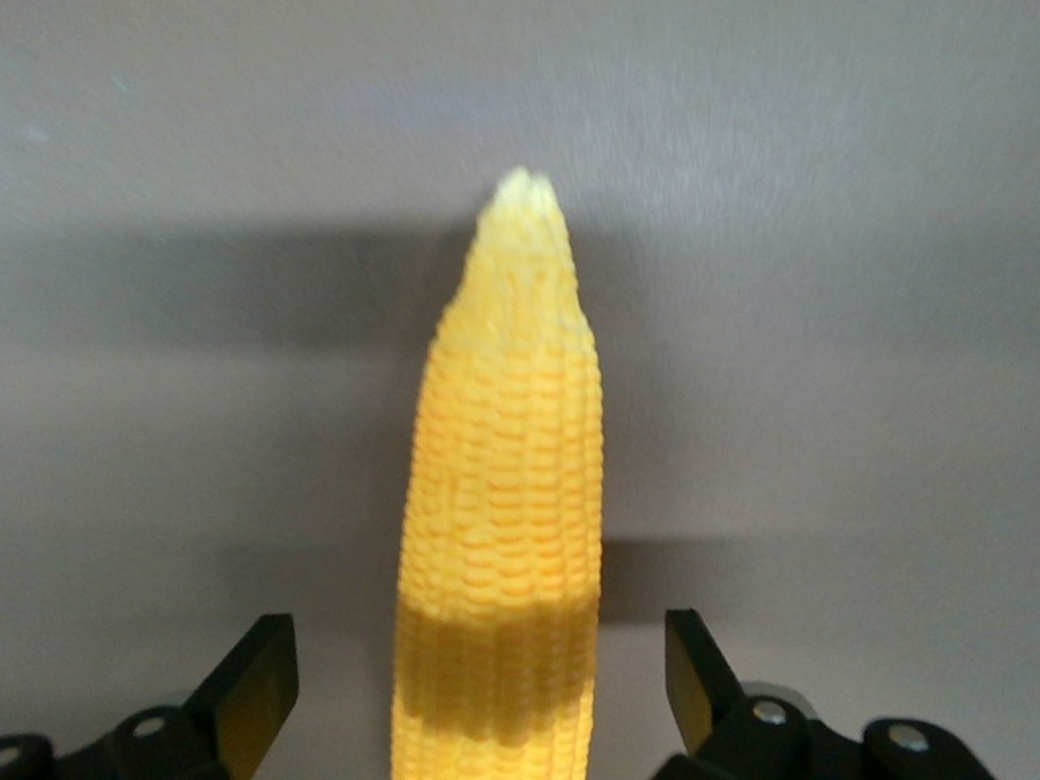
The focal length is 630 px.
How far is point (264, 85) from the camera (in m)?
0.13
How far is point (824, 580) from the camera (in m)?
0.16
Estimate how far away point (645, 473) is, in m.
0.16
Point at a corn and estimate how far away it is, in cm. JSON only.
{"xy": [499, 543], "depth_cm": 13.1}
